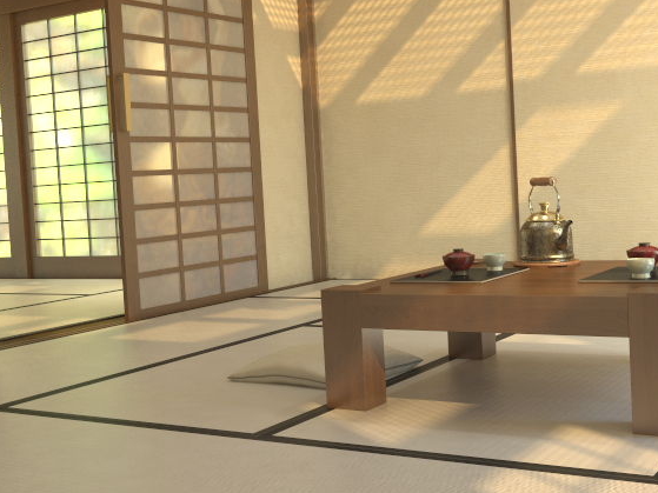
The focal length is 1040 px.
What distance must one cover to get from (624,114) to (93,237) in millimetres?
4245

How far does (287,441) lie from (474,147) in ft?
13.8

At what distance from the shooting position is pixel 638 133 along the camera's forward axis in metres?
6.10

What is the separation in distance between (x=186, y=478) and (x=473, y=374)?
1368mm

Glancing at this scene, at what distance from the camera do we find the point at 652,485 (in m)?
2.22

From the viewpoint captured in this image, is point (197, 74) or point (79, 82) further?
point (79, 82)

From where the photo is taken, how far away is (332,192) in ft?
23.5

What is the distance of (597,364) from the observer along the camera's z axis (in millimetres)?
3588

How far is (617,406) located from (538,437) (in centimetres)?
41

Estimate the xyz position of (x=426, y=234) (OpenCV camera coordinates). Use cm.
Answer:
(63, -8, 684)

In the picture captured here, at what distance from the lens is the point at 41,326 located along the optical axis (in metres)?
5.32

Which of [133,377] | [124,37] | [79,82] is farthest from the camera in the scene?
[79,82]

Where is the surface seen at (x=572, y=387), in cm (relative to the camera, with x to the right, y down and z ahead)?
(73, 43, 322)

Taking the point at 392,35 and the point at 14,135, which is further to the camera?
the point at 14,135

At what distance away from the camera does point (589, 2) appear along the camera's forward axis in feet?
20.3

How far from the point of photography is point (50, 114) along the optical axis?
845cm

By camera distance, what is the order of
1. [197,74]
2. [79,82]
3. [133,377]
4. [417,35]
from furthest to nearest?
[79,82] → [417,35] → [197,74] → [133,377]

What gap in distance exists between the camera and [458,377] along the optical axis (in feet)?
11.4

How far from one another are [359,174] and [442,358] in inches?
132

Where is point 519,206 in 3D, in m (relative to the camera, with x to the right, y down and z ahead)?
(1.16, -0.24, 6.49)

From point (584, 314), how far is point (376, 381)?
26.6 inches

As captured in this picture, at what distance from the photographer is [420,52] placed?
6.76m

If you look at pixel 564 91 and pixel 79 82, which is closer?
pixel 564 91
